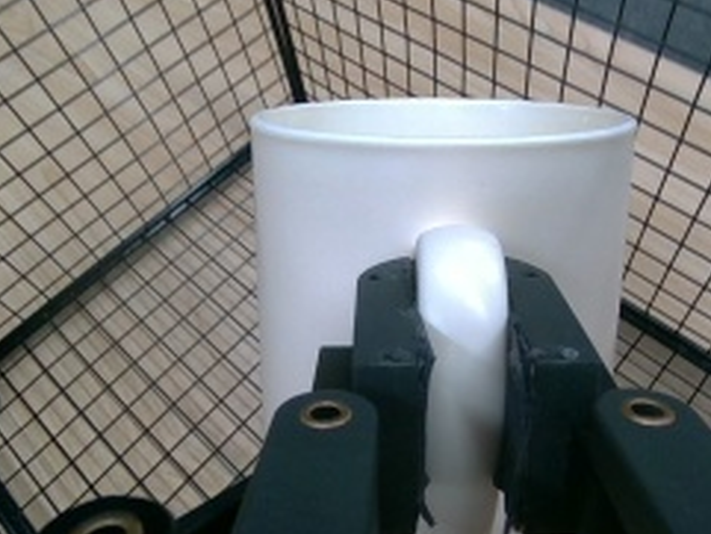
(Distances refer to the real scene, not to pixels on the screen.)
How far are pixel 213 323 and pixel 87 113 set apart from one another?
16.2 centimetres

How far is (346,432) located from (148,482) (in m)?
0.19

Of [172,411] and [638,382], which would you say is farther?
[172,411]

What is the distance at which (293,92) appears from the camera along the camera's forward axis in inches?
12.38

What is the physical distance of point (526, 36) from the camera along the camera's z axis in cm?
33.5

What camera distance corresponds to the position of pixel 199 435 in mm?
241

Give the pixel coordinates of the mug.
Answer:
(364, 216)

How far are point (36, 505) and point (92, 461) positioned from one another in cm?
2.3

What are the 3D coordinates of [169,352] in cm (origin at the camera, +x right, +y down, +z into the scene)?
(-7.4, 3.4, 26.2)

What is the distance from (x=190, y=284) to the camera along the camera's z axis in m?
0.28

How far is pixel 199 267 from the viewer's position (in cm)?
28.2

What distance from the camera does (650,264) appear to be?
251 millimetres

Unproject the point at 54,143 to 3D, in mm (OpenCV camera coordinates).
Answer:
(-156, -64, 344)

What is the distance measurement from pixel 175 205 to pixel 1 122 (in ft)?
0.45

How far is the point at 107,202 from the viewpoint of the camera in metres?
0.31

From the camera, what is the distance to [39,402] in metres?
0.26

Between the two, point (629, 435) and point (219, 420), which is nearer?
point (629, 435)

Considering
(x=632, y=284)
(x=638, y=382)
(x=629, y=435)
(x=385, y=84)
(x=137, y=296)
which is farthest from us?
(x=385, y=84)
